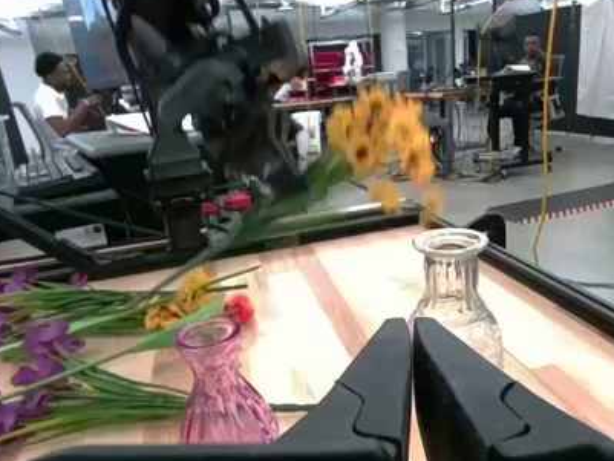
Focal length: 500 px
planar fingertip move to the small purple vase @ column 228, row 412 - left 3.6 inches, then down 5.3 inches
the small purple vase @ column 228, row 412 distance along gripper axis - 5.9 inches
